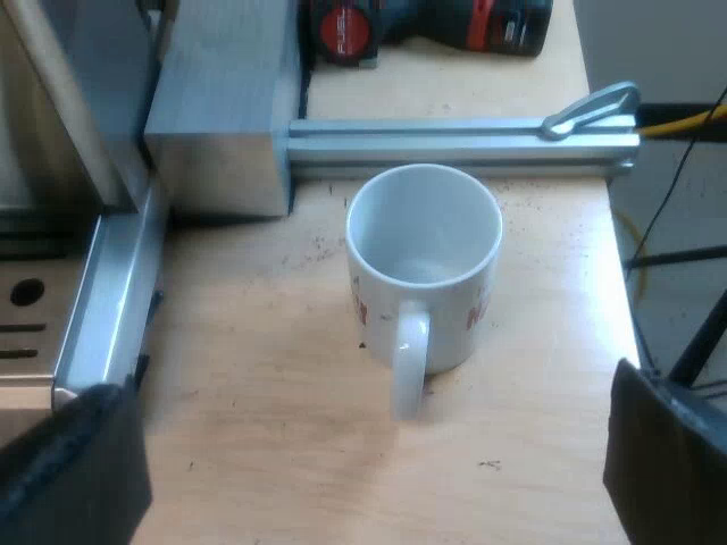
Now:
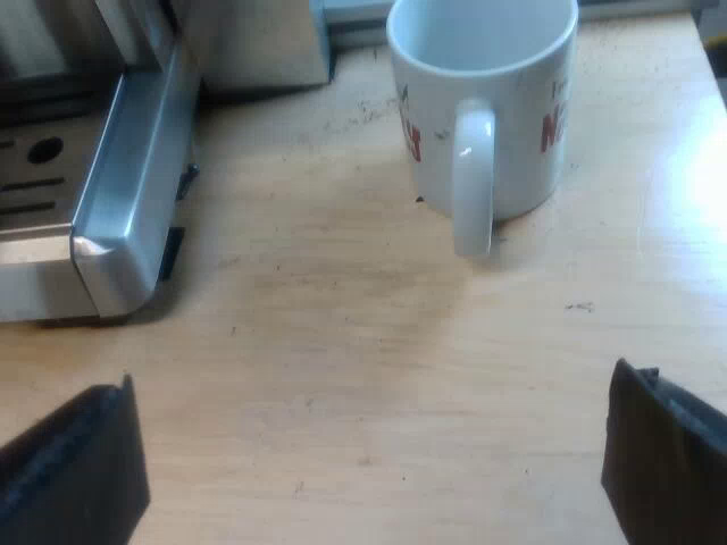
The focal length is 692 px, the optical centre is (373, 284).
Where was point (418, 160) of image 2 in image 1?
[364, 323]
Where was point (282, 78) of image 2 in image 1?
[245, 211]
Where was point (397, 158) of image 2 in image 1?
[344, 301]
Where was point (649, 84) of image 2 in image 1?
[563, 250]
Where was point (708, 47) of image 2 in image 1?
[616, 215]
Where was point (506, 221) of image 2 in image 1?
[434, 376]
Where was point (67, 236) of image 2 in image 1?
[49, 387]
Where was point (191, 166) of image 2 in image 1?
[158, 293]
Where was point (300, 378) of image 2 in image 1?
[249, 517]
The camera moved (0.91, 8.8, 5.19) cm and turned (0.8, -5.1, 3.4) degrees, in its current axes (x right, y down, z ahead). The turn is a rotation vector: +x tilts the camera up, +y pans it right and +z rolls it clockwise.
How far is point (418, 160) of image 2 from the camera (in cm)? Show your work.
Same point in image 1: (364, 323)
Lens distortion: small
With the camera's turn undone = (364, 323) rotated by (-0.8, 5.1, -3.4) degrees = (428, 331)
Disparity in y = 331 − 160 = 171 px
Pixels from centre = 331 − 284 = 47 px
Depth = (focal length × move down − pixels from centre × move ahead) / disparity = (692 × 8.8 − 47 × 5.19) / 171 = (6089.6 − 243.93) / 171 = 5845.67 / 171 = 34.2 cm
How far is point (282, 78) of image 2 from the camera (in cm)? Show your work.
Same point in image 1: (245, 211)
Lens distortion: small
With the camera's turn undone = (245, 211) rotated by (-0.8, 5.1, -3.4) degrees = (304, 227)
Disparity in y = 227 − 78 = 149 px
Pixels from centre = 227 − 284 = -57 px
Depth = (focal length × move down − pixels from centre × move ahead) / disparity = (692 × 8.8 − (-57) × 5.19) / 149 = (6089.6 − (-295.83)) / 149 = 6385.43 / 149 = 42.9 cm
